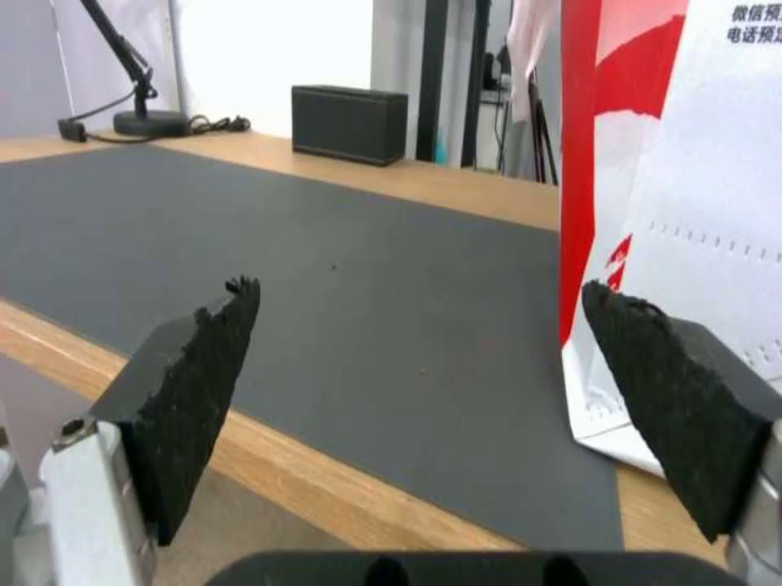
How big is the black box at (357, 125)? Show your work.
Physical span ≈ 22.5 cm
Endpoints: (292, 119), (406, 131)
Span in the image = √((406 - 292)² + (131 - 119)²) = 115 px
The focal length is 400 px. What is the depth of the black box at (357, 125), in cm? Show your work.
Depth = focal length × physical span / span in the image = 400 × 22.5 / 115 = 78.3 cm
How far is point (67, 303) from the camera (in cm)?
33.6
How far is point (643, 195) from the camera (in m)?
0.195
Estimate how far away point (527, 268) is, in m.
0.435
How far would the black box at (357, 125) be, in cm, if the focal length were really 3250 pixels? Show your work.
Depth = focal length × physical span / span in the image = 3250 × 22.5 / 115 = 635.9 cm
